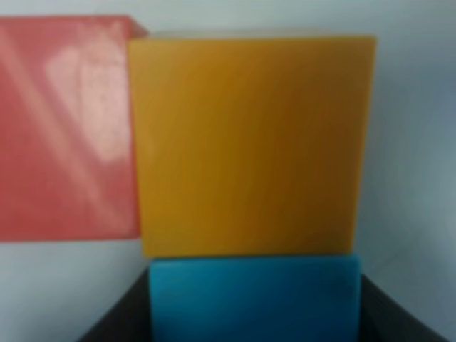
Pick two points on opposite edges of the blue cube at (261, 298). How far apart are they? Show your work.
Real size ≈ 4.5 cm
Edges: (150, 298), (359, 298)
Size in the image = 359 − 150 = 209 px
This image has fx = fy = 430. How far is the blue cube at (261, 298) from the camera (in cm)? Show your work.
Distance = focal length × real size ÷ size in the image = 430 × 4.5 ÷ 209 = 9.3 cm
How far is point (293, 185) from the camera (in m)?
0.089
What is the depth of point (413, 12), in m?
0.111
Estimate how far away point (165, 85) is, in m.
0.084
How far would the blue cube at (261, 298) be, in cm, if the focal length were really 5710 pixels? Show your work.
Distance = focal length × real size ÷ size in the image = 5710 × 4.5 ÷ 209 = 122.9 cm
